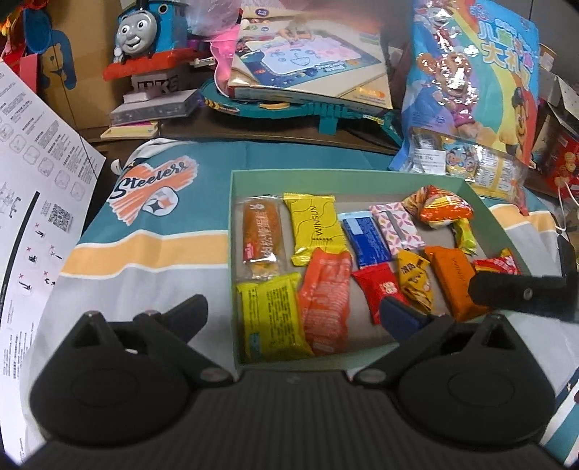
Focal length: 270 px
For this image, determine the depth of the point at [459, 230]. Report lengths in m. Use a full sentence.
The point at [459, 230] has a depth from the camera of 0.350 m.
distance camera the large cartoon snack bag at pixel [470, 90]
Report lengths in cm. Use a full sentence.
From the viewpoint of this photo, the large cartoon snack bag at pixel [470, 90] is 38.0 cm away.
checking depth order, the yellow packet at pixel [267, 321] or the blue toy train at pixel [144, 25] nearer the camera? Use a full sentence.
In this photo, of the yellow packet at pixel [267, 321] and the blue toy train at pixel [144, 25], the one closer to the camera is the yellow packet.
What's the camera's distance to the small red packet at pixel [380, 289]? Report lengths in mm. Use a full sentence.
Relative to the camera, the small red packet at pixel [380, 289] sits at a depth of 267 mm.
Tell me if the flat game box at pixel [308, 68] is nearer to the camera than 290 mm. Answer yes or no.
No.
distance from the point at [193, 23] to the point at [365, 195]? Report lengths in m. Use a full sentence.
Going straight from the point at [193, 23] to the point at [365, 195] covers 0.518 m.
